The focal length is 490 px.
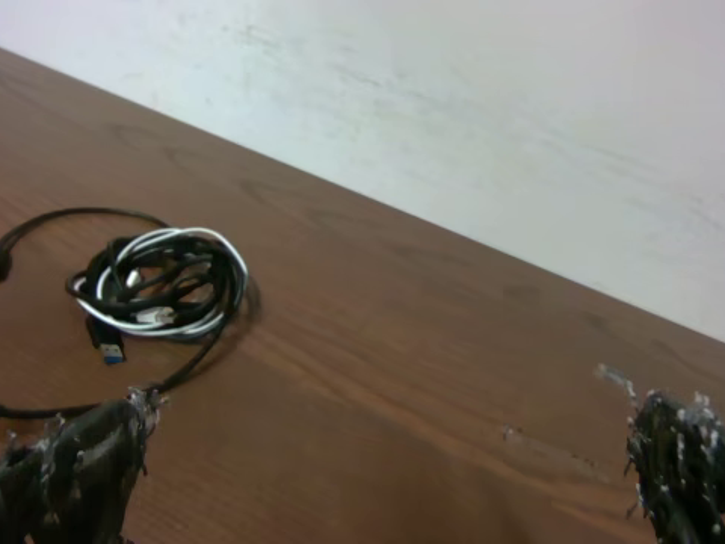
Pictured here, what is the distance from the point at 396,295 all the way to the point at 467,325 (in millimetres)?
72

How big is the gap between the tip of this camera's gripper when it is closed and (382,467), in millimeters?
219

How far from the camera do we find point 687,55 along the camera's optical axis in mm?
467

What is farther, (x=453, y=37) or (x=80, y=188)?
(x=453, y=37)

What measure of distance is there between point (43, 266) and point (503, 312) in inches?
15.80

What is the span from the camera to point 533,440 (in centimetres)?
34.9

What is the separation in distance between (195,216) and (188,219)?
0.01 metres

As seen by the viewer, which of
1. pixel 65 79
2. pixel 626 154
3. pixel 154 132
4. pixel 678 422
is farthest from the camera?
pixel 65 79

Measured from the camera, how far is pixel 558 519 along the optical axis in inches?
11.67

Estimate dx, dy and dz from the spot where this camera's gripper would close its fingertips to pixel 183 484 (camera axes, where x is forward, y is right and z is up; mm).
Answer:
(163, -96, -76)

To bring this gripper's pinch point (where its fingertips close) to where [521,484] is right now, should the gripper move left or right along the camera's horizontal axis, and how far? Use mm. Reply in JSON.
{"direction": "right", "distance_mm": 100}

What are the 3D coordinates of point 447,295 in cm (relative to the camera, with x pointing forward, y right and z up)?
(49.0, 8.6, -2.3)

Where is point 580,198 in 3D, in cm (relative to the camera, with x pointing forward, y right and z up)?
(55.6, 25.2, 8.4)

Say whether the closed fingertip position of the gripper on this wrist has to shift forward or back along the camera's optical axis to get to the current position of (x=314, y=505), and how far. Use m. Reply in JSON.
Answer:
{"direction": "forward", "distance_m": 0.172}

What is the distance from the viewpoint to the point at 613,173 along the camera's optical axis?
1.747 feet

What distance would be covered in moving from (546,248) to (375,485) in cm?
40.7

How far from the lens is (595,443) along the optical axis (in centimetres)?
36.2

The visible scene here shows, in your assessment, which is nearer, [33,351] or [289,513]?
[289,513]

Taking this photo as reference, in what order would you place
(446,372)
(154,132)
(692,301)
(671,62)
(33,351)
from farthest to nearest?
1. (154,132)
2. (692,301)
3. (671,62)
4. (446,372)
5. (33,351)

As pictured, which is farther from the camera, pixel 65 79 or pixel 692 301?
pixel 65 79

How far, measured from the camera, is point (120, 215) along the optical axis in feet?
1.51

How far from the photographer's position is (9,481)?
71 mm

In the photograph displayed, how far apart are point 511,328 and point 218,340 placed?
10.70 inches

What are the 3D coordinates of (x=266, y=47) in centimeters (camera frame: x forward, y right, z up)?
(61.8, -12.0, 28.2)

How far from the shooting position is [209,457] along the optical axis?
0.901 ft

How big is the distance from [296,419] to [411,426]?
0.256 ft

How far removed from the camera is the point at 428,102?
0.57 metres
